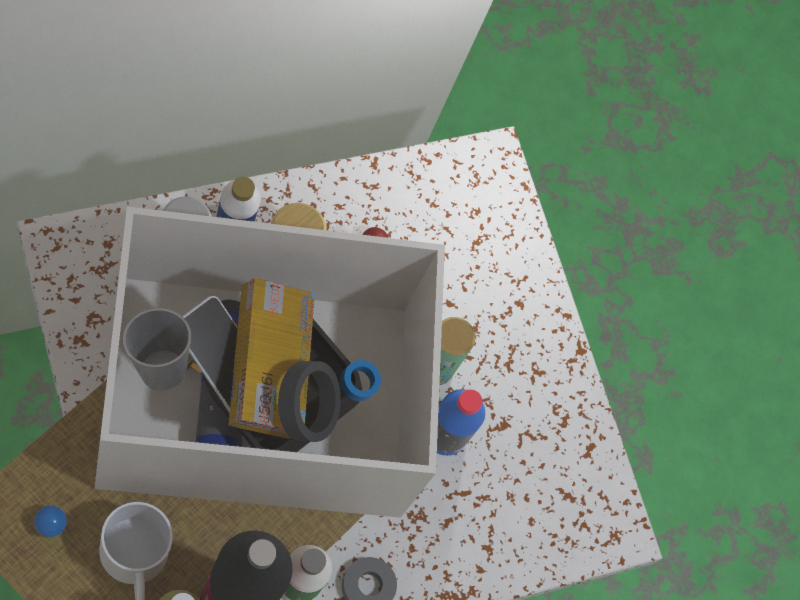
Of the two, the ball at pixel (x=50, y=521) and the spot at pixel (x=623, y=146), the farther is the spot at pixel (x=623, y=146).
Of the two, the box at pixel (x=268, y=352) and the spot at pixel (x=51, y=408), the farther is the spot at pixel (x=51, y=408).
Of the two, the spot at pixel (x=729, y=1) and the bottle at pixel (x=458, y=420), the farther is the spot at pixel (x=729, y=1).
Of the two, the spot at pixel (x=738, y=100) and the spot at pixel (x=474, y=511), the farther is the spot at pixel (x=738, y=100).
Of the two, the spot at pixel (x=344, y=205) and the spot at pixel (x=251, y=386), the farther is the spot at pixel (x=344, y=205).
